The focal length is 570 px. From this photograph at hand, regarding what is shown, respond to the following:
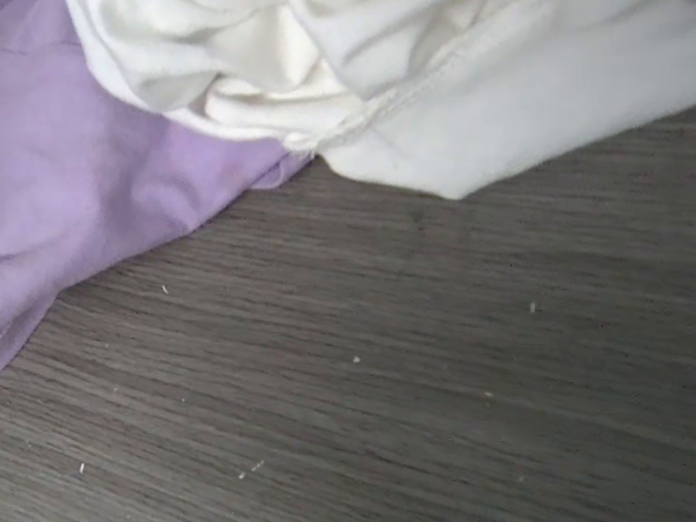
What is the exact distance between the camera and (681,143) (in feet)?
0.578

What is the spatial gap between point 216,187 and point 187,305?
36 millimetres

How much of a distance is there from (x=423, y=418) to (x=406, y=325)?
2.4cm

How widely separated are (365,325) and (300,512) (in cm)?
5.3

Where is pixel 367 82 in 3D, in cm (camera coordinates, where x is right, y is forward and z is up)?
(0.2, 15.4, 3.9)

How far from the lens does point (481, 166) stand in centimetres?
17.4

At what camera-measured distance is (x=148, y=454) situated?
0.167 meters

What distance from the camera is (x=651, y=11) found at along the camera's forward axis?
0.161m

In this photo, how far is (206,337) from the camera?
0.583ft

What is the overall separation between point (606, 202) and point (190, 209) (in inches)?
4.38

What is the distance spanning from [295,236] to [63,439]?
100 mm

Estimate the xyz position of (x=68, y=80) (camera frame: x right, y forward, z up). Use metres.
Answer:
(-0.087, 0.173, 0.054)

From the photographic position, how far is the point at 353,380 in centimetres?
16.7

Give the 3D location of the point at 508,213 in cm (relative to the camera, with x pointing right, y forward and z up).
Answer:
(3.9, 17.7, 1.0)

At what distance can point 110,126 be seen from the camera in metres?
0.169

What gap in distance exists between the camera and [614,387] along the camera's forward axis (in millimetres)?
159

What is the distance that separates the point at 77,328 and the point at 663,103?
17.1 centimetres

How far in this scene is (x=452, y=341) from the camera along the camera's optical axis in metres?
0.167
